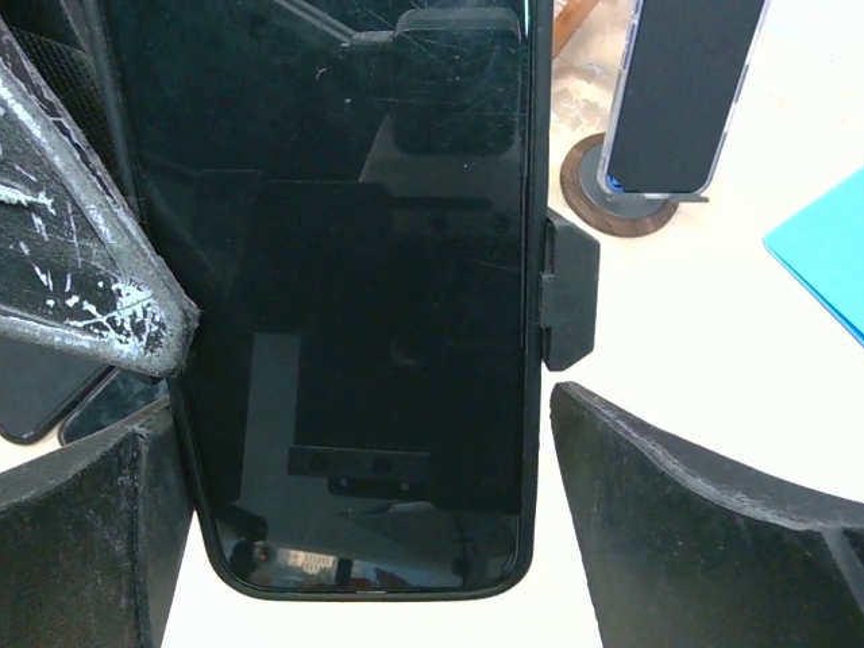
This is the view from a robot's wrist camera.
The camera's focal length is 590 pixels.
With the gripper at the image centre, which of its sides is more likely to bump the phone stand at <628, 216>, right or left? right
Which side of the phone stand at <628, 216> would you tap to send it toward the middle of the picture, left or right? right
